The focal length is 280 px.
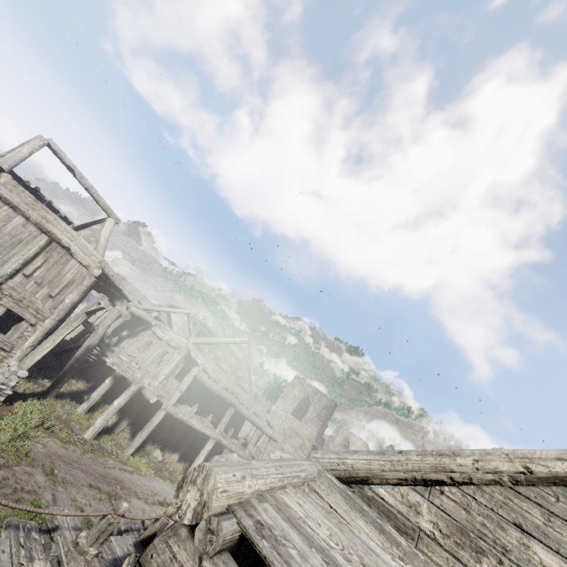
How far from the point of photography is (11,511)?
6.53 m

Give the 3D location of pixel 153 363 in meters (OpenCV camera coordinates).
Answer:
(-8.10, 5.00, 17.69)

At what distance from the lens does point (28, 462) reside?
327 inches

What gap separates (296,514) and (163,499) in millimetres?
12775

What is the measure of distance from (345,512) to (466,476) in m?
1.67

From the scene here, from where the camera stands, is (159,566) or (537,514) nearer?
(159,566)

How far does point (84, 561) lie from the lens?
431 centimetres

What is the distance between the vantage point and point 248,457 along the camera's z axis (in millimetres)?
20344

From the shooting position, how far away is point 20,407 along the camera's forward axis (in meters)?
10.4

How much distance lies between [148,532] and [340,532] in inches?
189

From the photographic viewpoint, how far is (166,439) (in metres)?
17.7

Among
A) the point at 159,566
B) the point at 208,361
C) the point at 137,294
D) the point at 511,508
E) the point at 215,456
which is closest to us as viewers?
the point at 159,566

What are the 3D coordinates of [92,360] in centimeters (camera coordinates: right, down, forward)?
(-1390, 558, 2064)

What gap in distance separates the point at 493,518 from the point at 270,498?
2.83 m

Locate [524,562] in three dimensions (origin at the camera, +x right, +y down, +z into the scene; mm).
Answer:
(2708, 3137, 3191)

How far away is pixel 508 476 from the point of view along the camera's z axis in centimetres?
359

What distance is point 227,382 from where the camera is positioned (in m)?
19.7

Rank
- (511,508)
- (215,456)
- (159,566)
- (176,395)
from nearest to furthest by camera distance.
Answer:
(159,566)
(215,456)
(511,508)
(176,395)

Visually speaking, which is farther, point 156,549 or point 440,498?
point 440,498

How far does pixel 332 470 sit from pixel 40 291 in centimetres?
1330

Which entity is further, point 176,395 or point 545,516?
point 176,395

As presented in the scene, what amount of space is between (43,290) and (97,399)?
245 inches

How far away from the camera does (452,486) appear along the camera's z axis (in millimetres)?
3801
